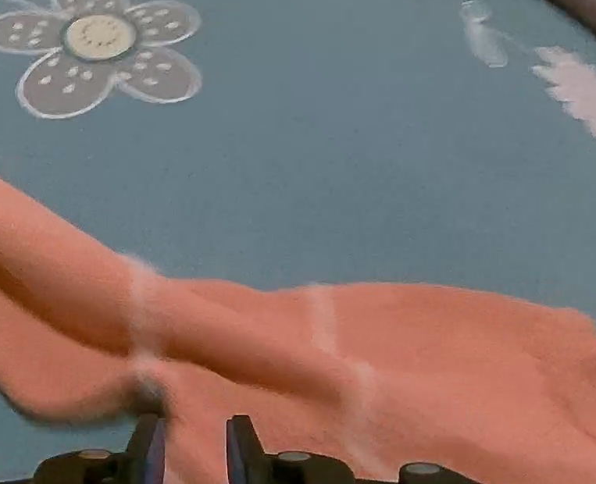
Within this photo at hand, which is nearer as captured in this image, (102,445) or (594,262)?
(102,445)

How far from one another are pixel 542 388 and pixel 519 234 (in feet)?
0.384

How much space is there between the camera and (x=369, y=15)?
50.6cm

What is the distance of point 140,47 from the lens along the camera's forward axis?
0.399 m

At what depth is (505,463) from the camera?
0.895 feet

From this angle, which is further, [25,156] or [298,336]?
[25,156]

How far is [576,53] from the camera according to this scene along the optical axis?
1.975 ft

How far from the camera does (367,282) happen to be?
0.323 metres

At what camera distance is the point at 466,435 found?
0.903ft

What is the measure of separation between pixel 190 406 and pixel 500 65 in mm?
442

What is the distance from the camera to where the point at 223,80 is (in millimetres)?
397

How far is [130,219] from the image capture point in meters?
0.309

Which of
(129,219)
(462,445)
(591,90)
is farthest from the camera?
(591,90)

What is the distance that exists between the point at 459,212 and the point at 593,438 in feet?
0.547

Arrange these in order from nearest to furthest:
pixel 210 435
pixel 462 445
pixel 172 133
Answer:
pixel 210 435
pixel 462 445
pixel 172 133

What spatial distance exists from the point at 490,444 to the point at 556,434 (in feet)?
0.160

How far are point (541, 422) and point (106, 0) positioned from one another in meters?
0.430

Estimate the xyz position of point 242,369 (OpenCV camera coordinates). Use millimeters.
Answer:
(-23, 55, 248)

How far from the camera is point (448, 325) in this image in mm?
312

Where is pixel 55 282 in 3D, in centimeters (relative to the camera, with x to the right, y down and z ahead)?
(-10.3, 1.6, 23.4)

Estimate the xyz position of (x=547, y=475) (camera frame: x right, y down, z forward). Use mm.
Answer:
(138, 119, 275)

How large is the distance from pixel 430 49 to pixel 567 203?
0.180m

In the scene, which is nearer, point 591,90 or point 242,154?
point 242,154
